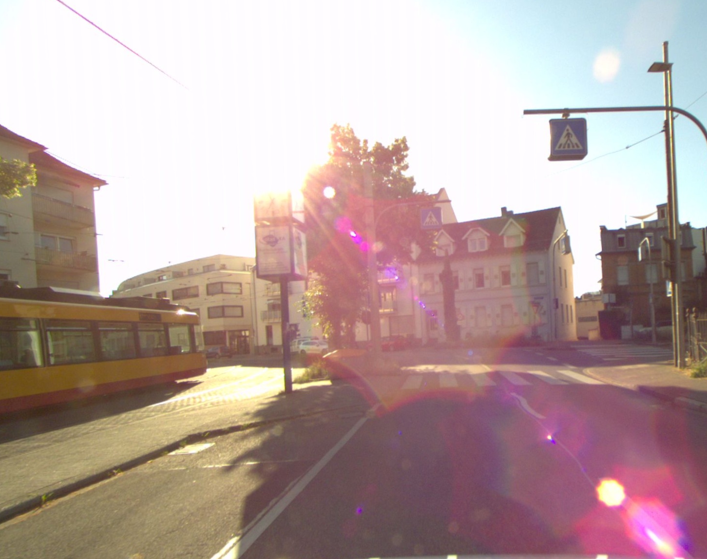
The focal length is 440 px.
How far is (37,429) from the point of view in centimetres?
1150

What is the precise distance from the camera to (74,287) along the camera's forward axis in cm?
3450

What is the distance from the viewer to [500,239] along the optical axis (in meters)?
41.4

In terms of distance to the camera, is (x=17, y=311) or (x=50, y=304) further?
(x=50, y=304)

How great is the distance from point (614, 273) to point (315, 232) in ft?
99.3

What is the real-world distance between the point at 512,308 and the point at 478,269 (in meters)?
4.98

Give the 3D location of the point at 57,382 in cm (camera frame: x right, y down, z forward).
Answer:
(-753, 283, 1356)

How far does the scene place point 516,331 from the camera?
3796 cm

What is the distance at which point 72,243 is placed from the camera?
35.1 meters

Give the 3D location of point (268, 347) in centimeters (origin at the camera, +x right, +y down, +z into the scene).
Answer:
(-932, 831, 5592)

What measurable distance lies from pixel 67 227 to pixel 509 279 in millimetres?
33996

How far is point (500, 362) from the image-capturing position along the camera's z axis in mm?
18509

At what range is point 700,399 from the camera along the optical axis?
731 centimetres

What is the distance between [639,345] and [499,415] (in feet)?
64.4

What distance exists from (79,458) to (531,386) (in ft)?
31.8

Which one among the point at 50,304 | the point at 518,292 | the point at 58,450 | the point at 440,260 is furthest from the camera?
the point at 440,260

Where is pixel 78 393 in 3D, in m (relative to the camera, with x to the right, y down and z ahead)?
(-7.39, 3.29, 14.17)

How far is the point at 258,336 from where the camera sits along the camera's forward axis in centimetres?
5693

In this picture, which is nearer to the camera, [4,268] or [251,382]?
[251,382]

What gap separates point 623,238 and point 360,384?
37.3m

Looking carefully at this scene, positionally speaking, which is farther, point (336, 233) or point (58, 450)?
point (336, 233)

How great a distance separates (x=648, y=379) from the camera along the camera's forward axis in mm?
10568

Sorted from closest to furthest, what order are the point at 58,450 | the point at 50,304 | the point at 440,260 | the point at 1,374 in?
the point at 58,450 < the point at 1,374 < the point at 50,304 < the point at 440,260
